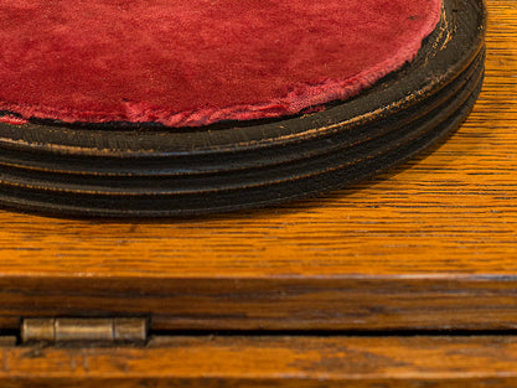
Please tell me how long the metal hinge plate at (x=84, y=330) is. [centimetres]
4.8
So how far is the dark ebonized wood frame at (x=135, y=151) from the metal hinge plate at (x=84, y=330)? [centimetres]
7.1
